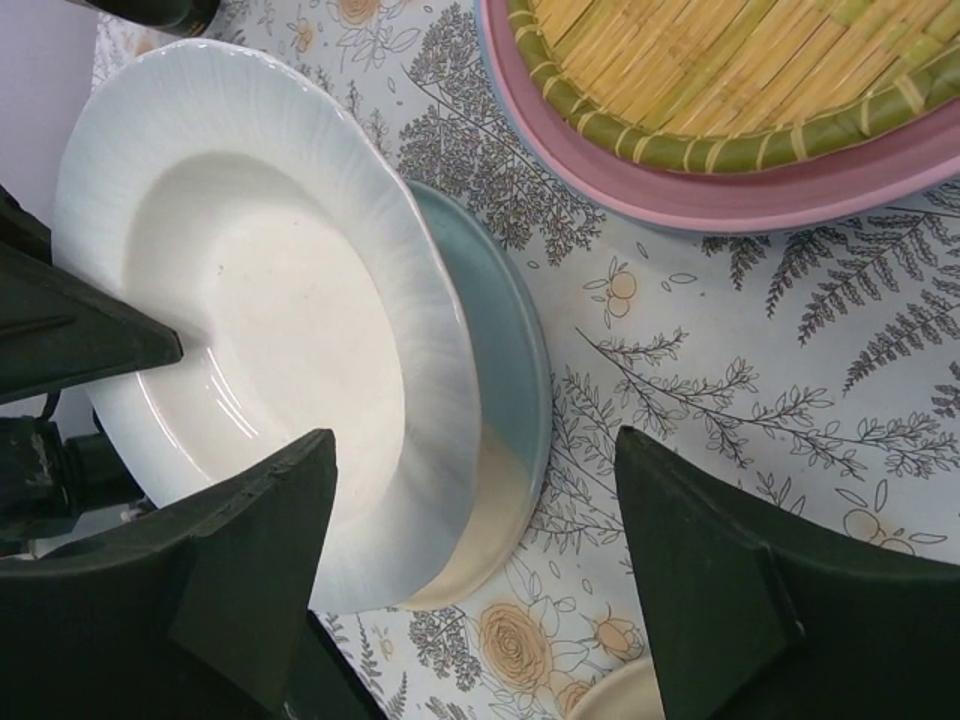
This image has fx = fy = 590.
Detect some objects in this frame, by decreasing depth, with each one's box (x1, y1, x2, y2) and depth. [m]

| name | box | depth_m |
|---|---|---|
| light blue plate | [408, 182, 552, 524] | 0.235 |
| woven bamboo basket | [501, 0, 960, 172] | 0.165 |
| pink plate | [476, 0, 960, 232] | 0.123 |

